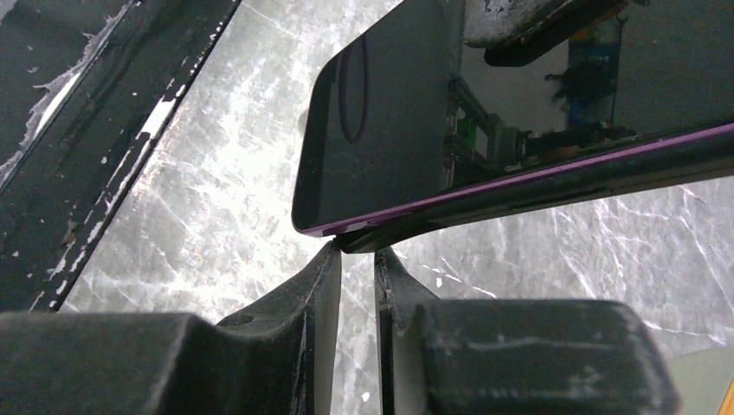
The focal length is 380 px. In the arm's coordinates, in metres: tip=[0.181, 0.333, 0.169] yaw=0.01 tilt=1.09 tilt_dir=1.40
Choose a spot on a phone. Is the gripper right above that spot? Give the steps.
Phone: pixel (452, 142)
Spot straight below the gripper: (359, 252)
Gap right in the picture ~ -0.004 m
Gap up in the picture ~ 0.019 m
Picture right, in the arm's axes = (cos(yaw), sin(yaw)) = (cos(0.01), sin(0.01)) = (1.000, 0.010)
Picture up, in the arm's axes = (-sin(yaw), cos(yaw)) = (-0.010, 1.000)
Move = gap right * picture right + gap up * picture up = -0.004 * (1.000, 0.010) + 0.019 * (-0.010, 1.000) = (-0.004, 0.019) m
New position = tip + move = (0.181, 0.333) + (-0.004, 0.019) = (0.177, 0.352) m
Distance to move = sqrt((-0.004)**2 + 0.019**2) = 0.019 m
Lined up (within 0.02 m)? 0.019 < 0.02, so yes
